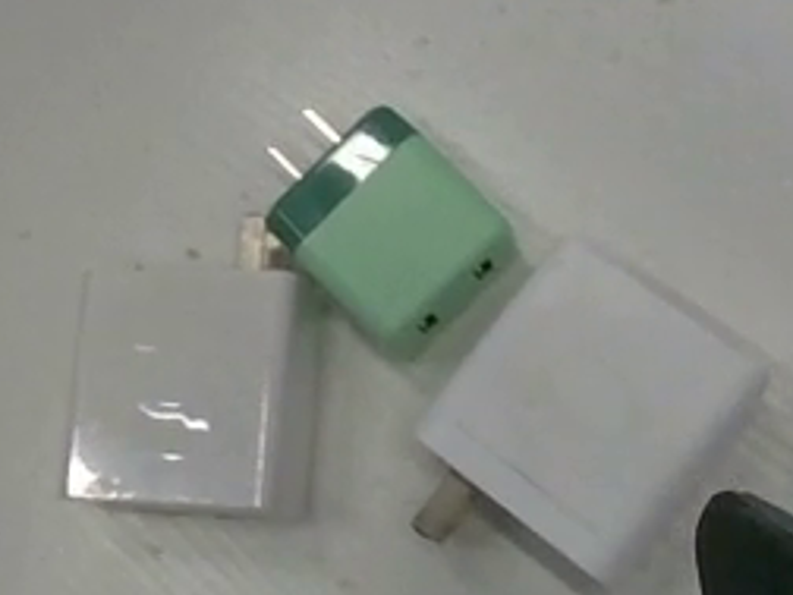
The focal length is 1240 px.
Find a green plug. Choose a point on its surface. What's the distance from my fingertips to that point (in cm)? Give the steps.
Where the fingertips would meet: pixel (341, 524), depth ≈ 14.9 cm
Green plug: pixel (401, 225), depth ≈ 28.0 cm
Forward = object depth - fingertip depth = 28.0 - 14.9 = 13.1 cm
Right of the fingertips ≈ 1.2 cm
Down from the fingertips ≈ -5.2 cm
Total distance = sqrt(forward^2 + right^2 + down^2) = sqrt(13.1^2 + 1.2^2 + (-5.2)^2) = 14.1 cm
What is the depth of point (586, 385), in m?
0.258
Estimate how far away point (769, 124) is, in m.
0.289
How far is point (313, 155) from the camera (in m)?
0.318
